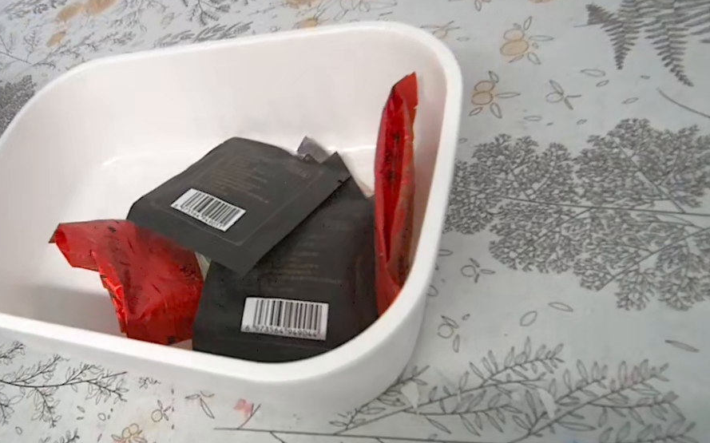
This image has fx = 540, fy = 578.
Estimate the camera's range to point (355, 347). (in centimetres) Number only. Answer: 16.5
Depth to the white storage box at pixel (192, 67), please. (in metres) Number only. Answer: 0.287
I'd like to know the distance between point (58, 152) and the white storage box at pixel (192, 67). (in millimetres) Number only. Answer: 103
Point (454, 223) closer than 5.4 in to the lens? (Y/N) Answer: N.
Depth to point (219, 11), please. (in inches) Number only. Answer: 16.6
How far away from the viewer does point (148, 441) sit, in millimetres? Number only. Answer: 224
